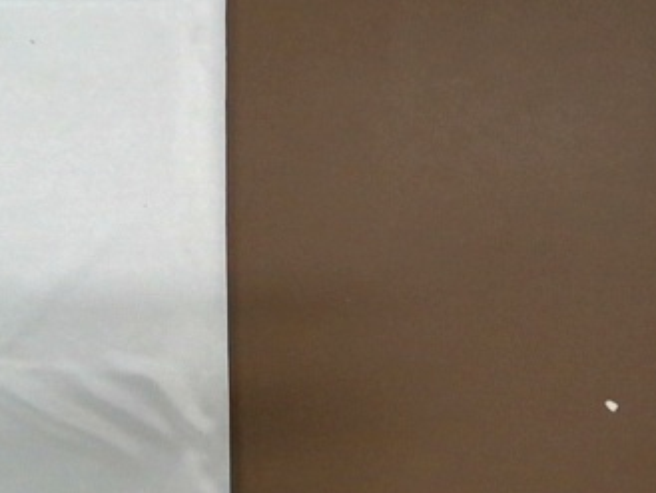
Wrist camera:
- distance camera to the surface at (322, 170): 0.599 metres
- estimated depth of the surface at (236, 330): 0.612 metres
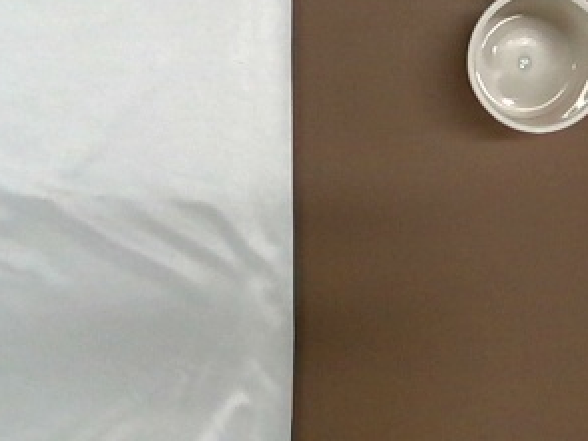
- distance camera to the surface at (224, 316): 0.645 metres
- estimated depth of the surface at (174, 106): 0.622 metres
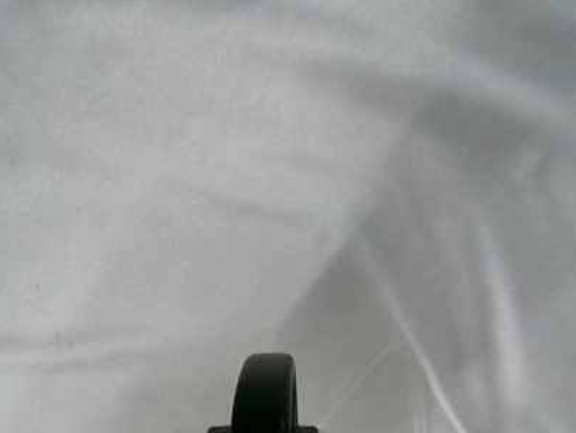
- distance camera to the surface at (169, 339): 0.292 metres
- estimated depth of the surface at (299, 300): 0.286 metres
